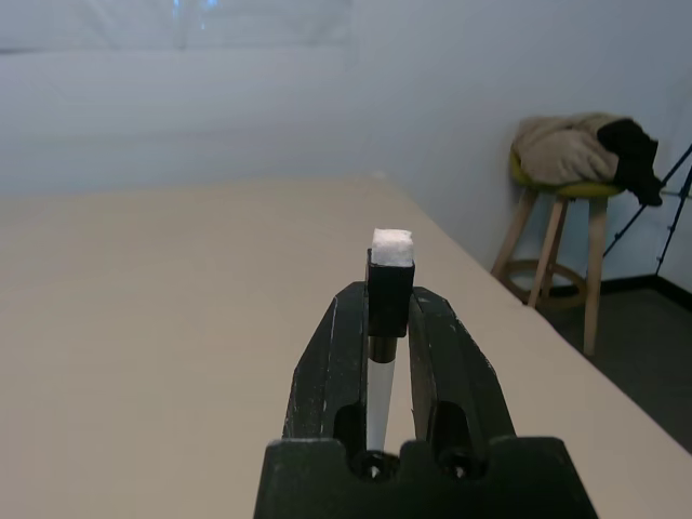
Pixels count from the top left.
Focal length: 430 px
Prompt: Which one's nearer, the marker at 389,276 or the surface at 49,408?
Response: the marker at 389,276

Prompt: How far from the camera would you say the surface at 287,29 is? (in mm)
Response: 1240 mm

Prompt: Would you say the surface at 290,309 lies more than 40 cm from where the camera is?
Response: yes

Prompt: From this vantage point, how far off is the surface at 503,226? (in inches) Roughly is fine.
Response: 67 in

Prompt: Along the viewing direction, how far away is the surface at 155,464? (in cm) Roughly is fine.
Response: 33 cm

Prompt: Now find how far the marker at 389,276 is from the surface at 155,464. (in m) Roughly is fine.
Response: 0.30 m

